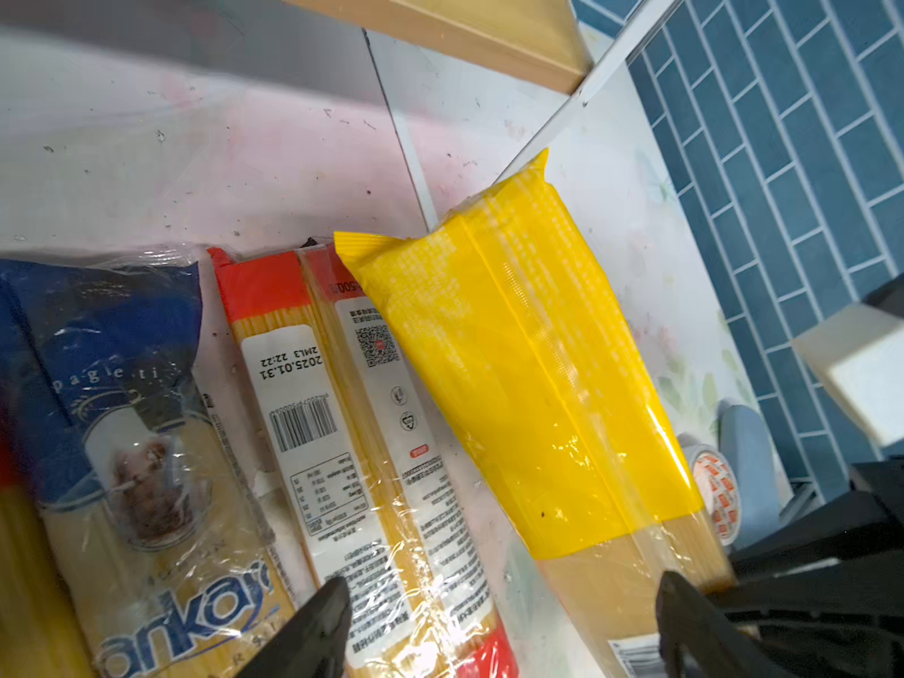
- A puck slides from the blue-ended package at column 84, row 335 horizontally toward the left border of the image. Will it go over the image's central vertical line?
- No
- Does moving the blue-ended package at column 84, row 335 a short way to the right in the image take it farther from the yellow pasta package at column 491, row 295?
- No
